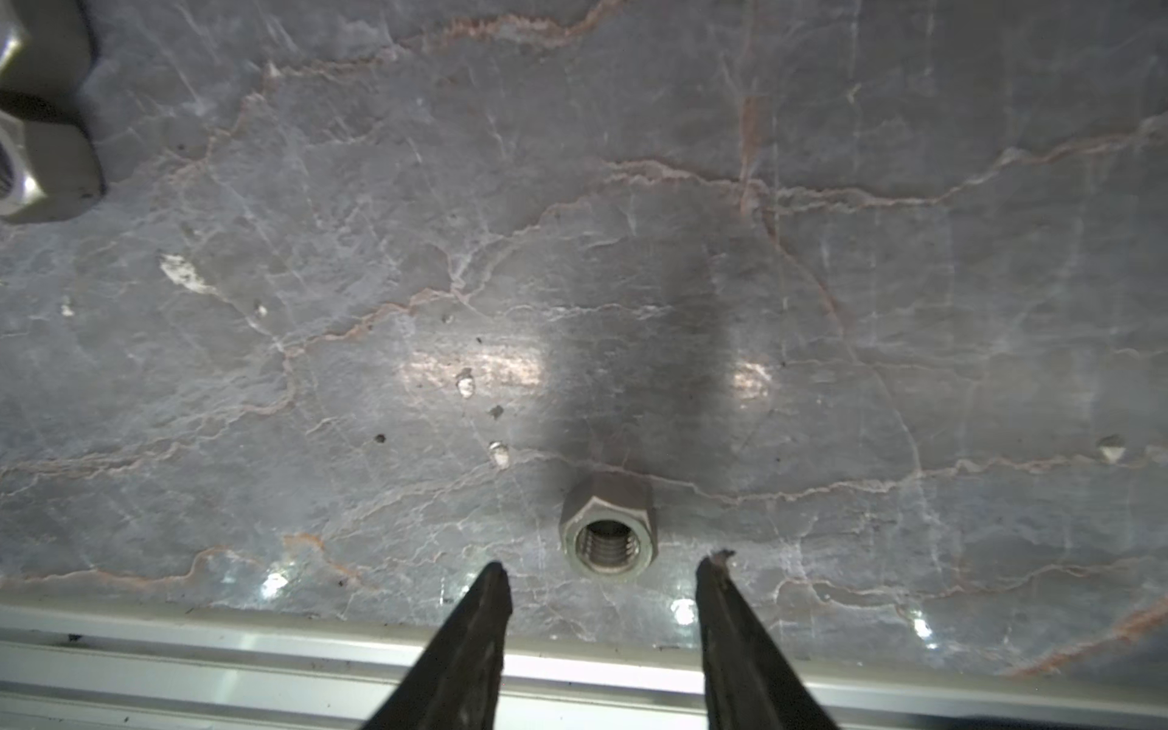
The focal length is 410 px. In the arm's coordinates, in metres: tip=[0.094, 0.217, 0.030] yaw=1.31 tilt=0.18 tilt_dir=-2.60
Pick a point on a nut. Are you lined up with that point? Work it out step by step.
Nut: at (606, 521)
Where the gripper would land: (602, 530)
Offset right in the picture ≈ 0.002 m
Offset up in the picture ≈ 0.001 m
Picture right, in the arm's axes = (cos(yaw), sin(yaw)) = (cos(1.31), sin(1.31)) = (0.258, 0.966)
Picture up, in the arm's axes = (-sin(yaw), cos(yaw)) = (-0.966, 0.258)
Move = offset right * picture right + offset up * picture up = 0.002 * (0.258, 0.966) + 0.001 * (-0.966, 0.258) = (0.000, 0.002) m
New position = tip + move = (0.094, 0.217) + (0.000, 0.002) = (0.094, 0.219) m
Distance to move = sqrt(0.000^2 + 0.002^2) = 0.002 m
Lined up (within 0.02 m)? 0.002 < 0.02, so yes
